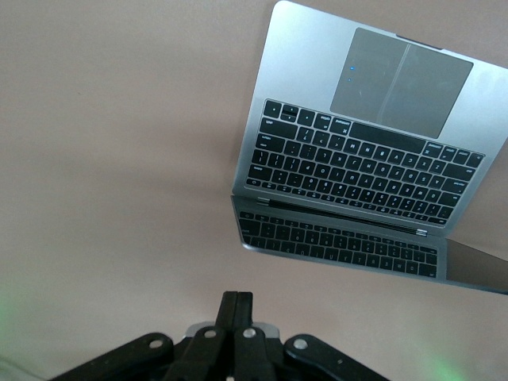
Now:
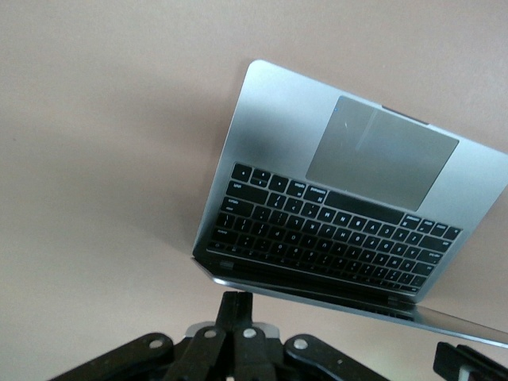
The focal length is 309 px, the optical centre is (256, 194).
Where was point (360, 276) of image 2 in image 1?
[388, 208]
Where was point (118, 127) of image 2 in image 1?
[164, 74]
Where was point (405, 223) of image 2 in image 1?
[427, 151]
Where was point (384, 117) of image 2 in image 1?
[399, 46]
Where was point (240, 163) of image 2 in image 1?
[271, 100]
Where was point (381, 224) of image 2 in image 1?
[404, 153]
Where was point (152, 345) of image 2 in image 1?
on the gripper
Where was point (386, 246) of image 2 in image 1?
[410, 176]
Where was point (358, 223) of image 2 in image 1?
[382, 153]
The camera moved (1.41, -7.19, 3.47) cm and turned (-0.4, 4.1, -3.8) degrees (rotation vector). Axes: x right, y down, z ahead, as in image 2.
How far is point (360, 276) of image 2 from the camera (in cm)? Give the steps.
Same point in image 1: (388, 208)
Lens distortion: small
With the camera's turn undone = (388, 208) rotated by (0.4, -4.1, 3.8) degrees = (361, 213)
Shift in y = 213 - 276 = -63 px
Pixels from centre = 213 - 194 = 19 px
Depth = (focal length * move down - pixels from centre * move ahead) / shift = (309 * (-7.19) - 19 * 3.47) / (-63) = (-2221.71 - 65.93) / (-63) = -2287.64 / (-63) = 36.3 cm
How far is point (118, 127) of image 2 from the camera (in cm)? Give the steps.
Same point in image 1: (164, 74)
Lens distortion: small
With the camera's turn undone = (164, 74) rotated by (0.4, -4.1, 3.8) degrees = (148, 62)
Shift in y = 62 - 127 = -65 px
Pixels from centre = 62 - 194 = -132 px
Depth = (focal length * move down - pixels from centre * move ahead) / shift = (309 * (-7.19) - (-132) * 3.47) / (-65) = (-2221.71 - (-458.04)) / (-65) = -1763.67 / (-65) = 27.1 cm
